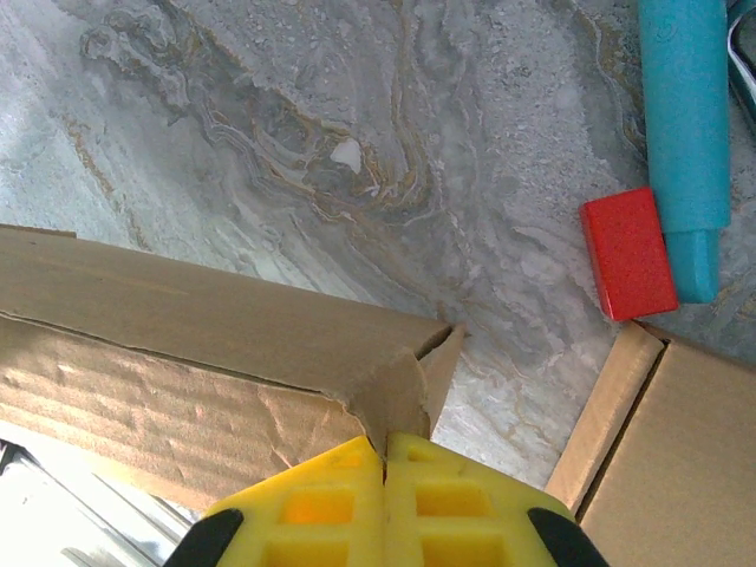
The distance separating the red block at (620, 223) and the teal pen at (683, 32) is roughly 8.6 cm.
The span of the red block at (620, 223) along its longest direction is 5.9 cm.
Measured from the camera, the box at (655, 473) is 19.9 cm away.
Relative to the camera, the red block at (620, 223) sits at a depth of 21.8 cm.
